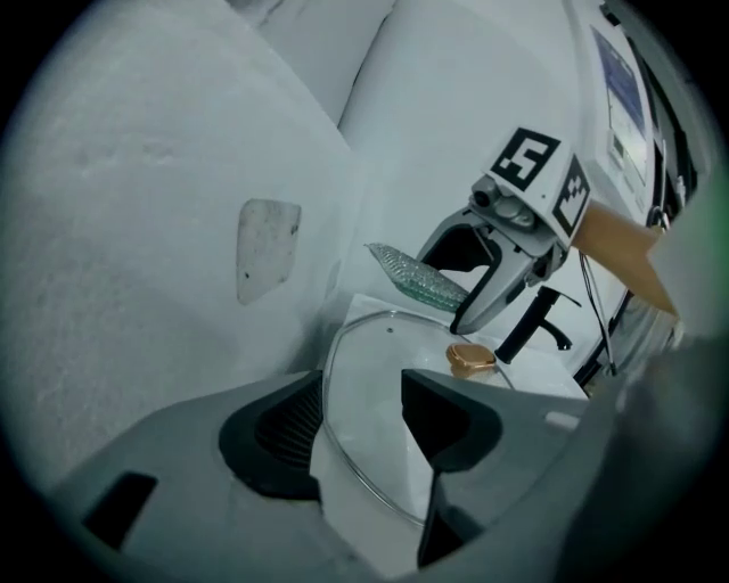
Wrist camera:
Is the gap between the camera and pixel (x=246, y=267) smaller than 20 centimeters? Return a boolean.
True
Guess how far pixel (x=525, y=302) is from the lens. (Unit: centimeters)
I'd estimate 35.7 centimeters.
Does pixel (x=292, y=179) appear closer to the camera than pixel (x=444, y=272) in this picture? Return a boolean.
True
